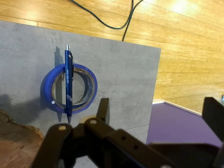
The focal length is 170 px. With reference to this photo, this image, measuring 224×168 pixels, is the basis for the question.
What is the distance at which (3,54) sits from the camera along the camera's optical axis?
279 millimetres

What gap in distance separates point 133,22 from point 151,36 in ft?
0.776

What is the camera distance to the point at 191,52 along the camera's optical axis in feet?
6.016

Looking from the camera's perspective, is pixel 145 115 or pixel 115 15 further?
pixel 115 15

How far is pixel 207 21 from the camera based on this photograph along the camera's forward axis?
6.111ft

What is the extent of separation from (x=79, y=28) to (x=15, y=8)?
355mm

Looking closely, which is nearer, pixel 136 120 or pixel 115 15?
pixel 136 120

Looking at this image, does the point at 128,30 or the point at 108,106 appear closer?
the point at 108,106

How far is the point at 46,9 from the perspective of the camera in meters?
1.015

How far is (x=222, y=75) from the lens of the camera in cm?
235.7

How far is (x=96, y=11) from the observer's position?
1.161 m

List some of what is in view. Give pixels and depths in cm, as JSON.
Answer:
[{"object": "blue pen", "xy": [68, 88], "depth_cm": 31.8}, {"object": "blue tape", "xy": [49, 83], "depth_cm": 30.9}]

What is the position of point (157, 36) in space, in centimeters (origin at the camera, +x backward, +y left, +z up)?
(-150.9, -39.9, 41.4)

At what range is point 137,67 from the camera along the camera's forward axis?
433mm

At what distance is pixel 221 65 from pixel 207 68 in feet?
1.127

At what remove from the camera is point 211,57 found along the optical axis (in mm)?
2093

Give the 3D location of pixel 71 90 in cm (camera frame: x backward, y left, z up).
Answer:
(-32.3, 7.4, -1.2)

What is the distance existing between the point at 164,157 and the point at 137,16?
140.1cm
